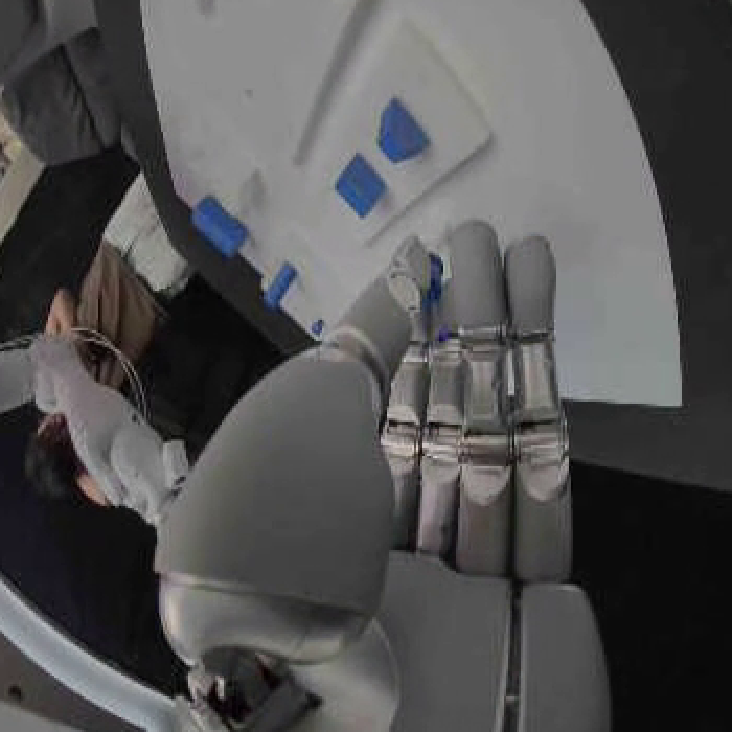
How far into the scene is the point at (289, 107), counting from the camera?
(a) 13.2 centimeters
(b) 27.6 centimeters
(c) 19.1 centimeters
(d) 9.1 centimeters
a
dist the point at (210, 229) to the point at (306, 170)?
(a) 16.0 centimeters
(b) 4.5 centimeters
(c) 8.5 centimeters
a
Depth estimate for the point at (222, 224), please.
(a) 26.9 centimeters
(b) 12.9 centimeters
a
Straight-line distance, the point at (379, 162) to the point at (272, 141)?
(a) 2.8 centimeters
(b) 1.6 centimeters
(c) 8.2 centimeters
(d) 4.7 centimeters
c
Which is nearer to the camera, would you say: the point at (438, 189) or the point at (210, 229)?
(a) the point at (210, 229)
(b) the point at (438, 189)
b
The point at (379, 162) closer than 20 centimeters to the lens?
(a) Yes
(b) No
a
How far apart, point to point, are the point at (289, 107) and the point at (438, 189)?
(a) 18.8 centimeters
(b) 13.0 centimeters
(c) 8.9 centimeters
c
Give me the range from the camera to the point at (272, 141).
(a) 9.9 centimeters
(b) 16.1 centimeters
b
